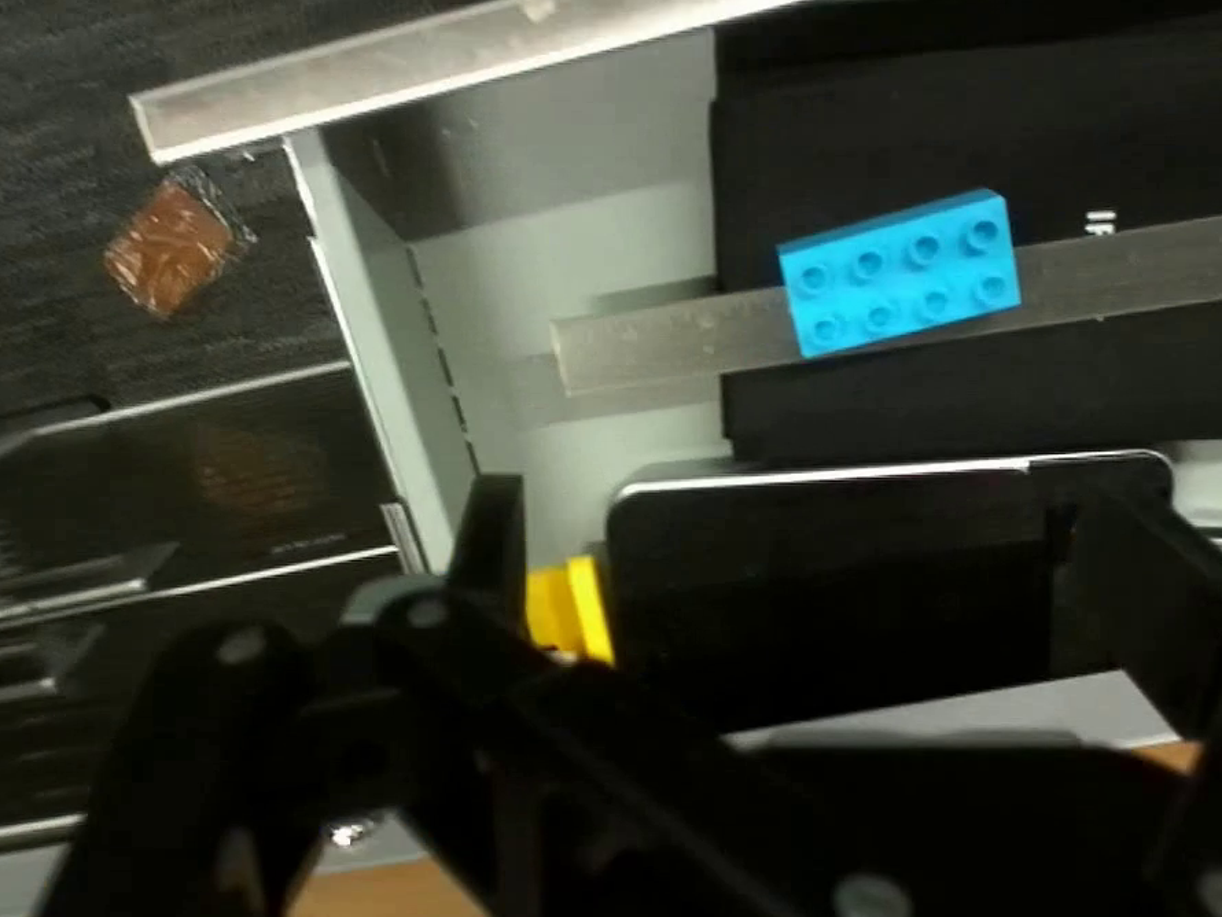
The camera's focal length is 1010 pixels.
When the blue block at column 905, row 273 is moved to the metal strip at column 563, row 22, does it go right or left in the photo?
left
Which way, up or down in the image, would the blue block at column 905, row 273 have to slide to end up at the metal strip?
up
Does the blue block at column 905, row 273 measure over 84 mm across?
No.
